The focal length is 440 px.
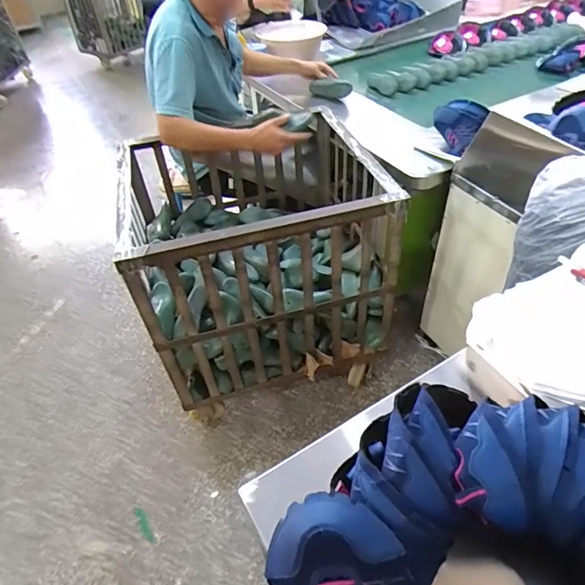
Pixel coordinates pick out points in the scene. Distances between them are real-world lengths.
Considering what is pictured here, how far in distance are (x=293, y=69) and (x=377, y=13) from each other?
97.6cm

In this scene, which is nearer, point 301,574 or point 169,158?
point 301,574

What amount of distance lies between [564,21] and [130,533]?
2880mm

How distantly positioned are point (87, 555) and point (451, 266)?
136.7 centimetres

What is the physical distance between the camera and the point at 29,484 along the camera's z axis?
4.595 feet

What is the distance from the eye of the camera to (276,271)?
3.491ft

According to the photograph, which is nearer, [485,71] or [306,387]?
[306,387]

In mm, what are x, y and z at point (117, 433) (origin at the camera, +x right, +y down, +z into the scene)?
(-590, 475, 1487)

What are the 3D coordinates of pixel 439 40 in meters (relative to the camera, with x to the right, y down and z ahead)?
(0.683, -1.168, 2.038)

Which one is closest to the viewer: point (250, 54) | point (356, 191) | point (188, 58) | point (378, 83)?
point (188, 58)

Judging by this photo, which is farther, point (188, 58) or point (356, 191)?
point (356, 191)

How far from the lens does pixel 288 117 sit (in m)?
1.210

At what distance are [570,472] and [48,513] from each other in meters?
1.429

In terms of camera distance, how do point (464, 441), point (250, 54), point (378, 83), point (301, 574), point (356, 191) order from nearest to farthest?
1. point (301, 574)
2. point (464, 441)
3. point (356, 191)
4. point (250, 54)
5. point (378, 83)

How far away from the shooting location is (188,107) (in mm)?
1207

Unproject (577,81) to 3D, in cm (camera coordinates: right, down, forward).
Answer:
(110.5, -82.0, 170.6)

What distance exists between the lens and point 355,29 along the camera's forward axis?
7.081 ft

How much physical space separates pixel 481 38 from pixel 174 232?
1723mm

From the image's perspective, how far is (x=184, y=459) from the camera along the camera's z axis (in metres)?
1.475

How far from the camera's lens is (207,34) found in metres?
1.228

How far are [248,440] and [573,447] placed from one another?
3.648ft

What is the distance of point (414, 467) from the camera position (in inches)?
18.50

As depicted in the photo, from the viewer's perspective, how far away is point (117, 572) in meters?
1.214
